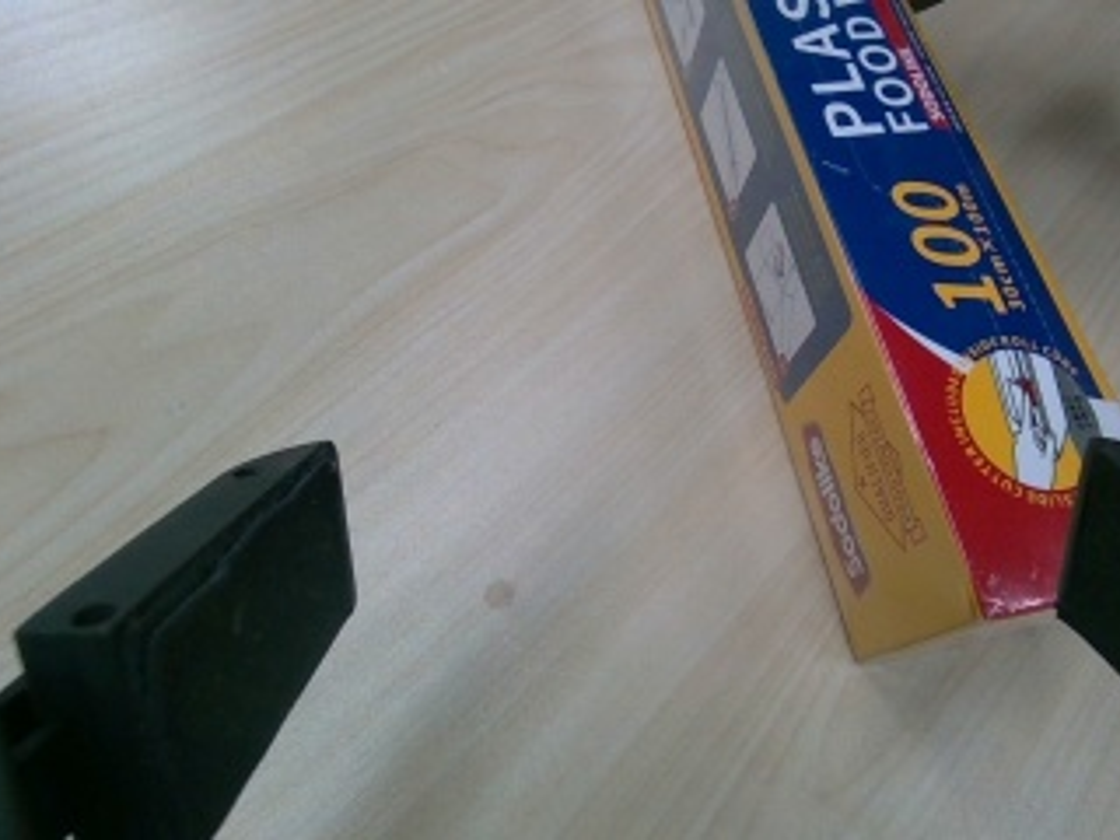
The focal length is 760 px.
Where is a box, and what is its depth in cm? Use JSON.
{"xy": [946, 404], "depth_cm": 14.8}
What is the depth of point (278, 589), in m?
0.076
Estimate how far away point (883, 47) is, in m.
0.194
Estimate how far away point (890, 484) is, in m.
0.154
